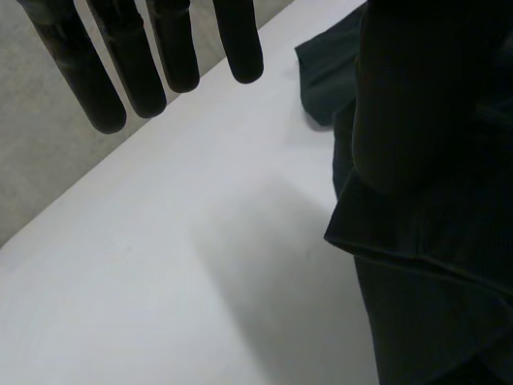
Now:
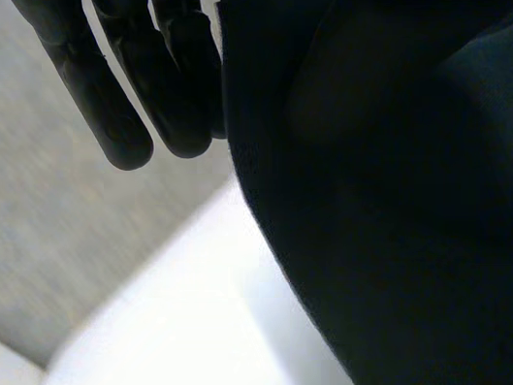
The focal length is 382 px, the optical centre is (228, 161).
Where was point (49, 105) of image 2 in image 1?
out of view
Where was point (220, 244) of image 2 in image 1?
[145, 155]
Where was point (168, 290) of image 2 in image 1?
[98, 191]
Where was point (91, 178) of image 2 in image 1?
[36, 94]
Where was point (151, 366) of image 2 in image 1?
[76, 240]
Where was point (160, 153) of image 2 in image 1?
hidden
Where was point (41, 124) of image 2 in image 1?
out of view
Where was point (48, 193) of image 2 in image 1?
out of view
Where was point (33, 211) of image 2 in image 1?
out of view
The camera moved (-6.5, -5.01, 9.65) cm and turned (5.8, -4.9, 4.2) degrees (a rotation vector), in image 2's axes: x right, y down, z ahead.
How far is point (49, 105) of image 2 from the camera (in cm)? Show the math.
Same point in image 1: out of view, so can't triangulate
Depth by eye ≈ 52.8 cm
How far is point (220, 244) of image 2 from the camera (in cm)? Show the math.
Same point in image 1: (145, 155)
Lens distortion: small
Corrected for the turn = (145, 155) rotated by (-5.8, 4.9, -4.2) degrees = (180, 198)
Shift in y = 198 - 244 = -46 px
Pixels from centre = 198 - 161 = 37 px
Depth = (focal length · move down - pixels from centre · move ahead) / shift = (382 · (-5.01) - 37 · 9.65) / (-46) = (-1913.82 - 357.05) / (-46) = -2270.87 / (-46) = 49.4 cm
